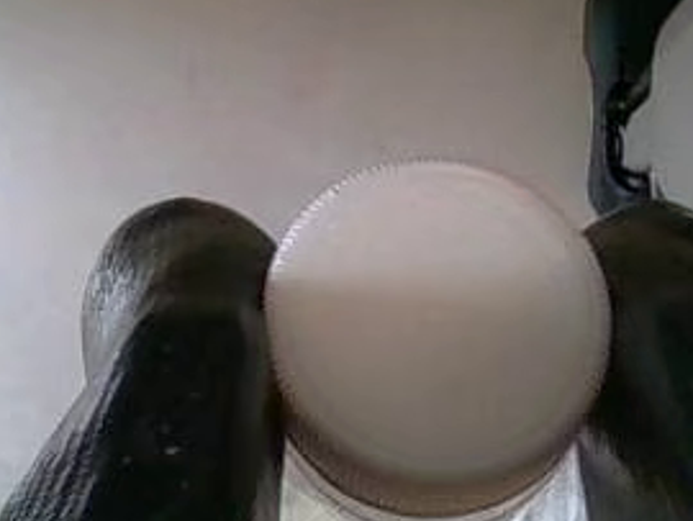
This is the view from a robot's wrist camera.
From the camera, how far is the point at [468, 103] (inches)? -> 24.8 inches
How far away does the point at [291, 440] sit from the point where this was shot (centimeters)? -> 8.4 centimeters
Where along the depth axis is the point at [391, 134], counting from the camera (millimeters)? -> 645 millimeters
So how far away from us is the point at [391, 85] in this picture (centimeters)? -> 63.4 centimeters
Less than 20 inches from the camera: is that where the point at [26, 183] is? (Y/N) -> N
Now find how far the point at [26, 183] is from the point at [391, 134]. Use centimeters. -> 25.0 centimeters
